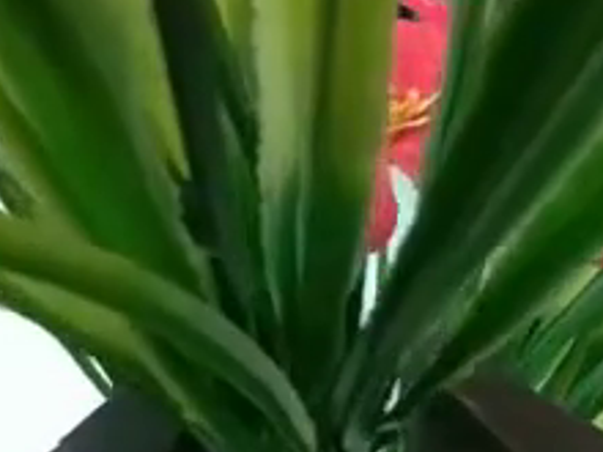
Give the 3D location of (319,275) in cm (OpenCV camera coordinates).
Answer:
(0.1, 0.5, 8.4)

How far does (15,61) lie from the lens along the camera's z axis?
0.228 feet

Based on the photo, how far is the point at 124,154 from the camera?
7.6cm

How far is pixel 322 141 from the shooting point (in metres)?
0.078

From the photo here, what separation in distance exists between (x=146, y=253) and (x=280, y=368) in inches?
0.72

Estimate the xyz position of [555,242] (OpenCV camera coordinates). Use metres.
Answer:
(0.023, 0.002, 0.084)

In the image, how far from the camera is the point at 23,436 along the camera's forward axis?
1.324ft

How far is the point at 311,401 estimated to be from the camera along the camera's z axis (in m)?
0.091

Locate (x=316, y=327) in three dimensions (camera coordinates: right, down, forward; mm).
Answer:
(1, 10, 87)

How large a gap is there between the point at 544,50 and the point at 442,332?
3.2 centimetres

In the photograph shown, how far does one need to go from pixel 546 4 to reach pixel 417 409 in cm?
4.7

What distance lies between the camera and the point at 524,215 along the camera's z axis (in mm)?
79

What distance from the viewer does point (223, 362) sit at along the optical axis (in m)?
0.083

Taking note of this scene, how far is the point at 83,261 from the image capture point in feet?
0.245

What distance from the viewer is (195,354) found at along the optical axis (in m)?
0.083

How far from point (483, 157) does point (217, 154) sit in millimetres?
22
